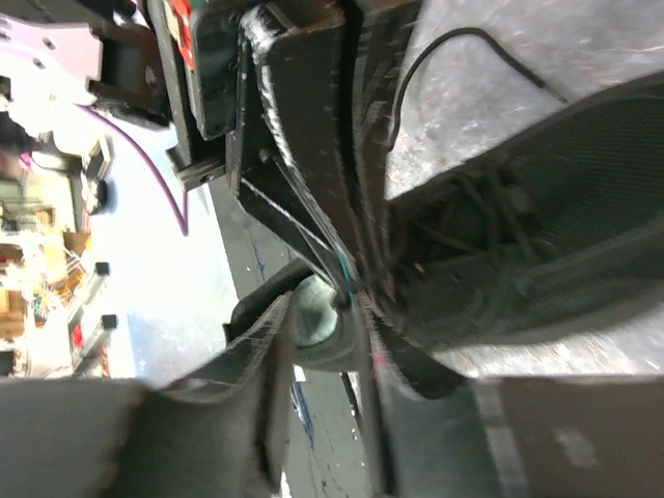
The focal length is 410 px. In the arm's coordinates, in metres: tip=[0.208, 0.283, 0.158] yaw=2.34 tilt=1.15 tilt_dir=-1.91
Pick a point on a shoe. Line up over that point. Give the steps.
Shoe: pixel (531, 244)
Going straight down, the gripper lands at: (406, 302)
Error right in the picture ≈ 0.052 m
Error up in the picture ≈ 0.023 m
Picture right, in the arm's axes = (cos(yaw), sin(yaw)) = (cos(2.34), sin(2.34)) = (-0.696, 0.718)
Picture up, in the arm's axes = (-sin(yaw), cos(yaw)) = (-0.718, -0.696)
Move = error right * picture right + error up * picture up = 0.052 * (-0.696, 0.718) + 0.023 * (-0.718, -0.696) = (-0.053, 0.021) m
Target = tip + move = (0.208, 0.283) + (-0.053, 0.021) = (0.155, 0.304) m
Length of the move = sqrt((-0.053)^2 + 0.021^2) = 0.057 m
Lined up before the move (within 0.02 m)? 0.057 >= 0.02, so no
